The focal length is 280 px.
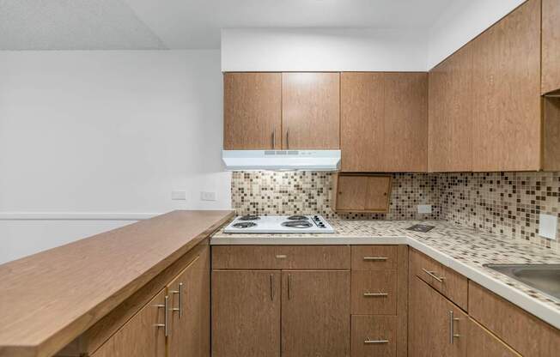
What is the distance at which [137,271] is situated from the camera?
3.14 feet

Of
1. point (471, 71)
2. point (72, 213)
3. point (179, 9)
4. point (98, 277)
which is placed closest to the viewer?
point (98, 277)

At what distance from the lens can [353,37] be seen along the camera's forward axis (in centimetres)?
210

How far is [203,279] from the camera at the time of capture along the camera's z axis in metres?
1.66

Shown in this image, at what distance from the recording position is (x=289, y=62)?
2.09m

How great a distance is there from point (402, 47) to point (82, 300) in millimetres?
2387

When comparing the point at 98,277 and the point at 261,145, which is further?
the point at 261,145

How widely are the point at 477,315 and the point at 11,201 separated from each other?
3.56 m

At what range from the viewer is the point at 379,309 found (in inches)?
70.1

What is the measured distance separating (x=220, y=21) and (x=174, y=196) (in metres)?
1.51

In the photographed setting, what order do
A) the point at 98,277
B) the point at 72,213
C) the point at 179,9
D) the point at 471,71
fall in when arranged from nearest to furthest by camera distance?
1. the point at 98,277
2. the point at 471,71
3. the point at 179,9
4. the point at 72,213

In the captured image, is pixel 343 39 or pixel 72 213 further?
pixel 72 213

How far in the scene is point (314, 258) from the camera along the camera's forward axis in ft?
5.86

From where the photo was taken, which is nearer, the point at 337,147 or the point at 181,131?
the point at 337,147

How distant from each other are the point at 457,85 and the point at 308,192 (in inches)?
51.6

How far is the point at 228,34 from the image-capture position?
210 cm

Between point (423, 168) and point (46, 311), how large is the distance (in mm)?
2208

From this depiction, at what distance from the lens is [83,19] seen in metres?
2.05

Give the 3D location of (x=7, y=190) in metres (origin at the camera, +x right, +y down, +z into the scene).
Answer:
(-2.47, 0.11, 2.52)

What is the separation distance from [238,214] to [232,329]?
948mm

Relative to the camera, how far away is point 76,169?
8.30ft

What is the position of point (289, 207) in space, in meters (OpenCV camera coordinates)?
(0.08, 0.25, 2.43)

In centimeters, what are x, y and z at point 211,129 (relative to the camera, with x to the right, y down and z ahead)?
(-62, -45, 253)
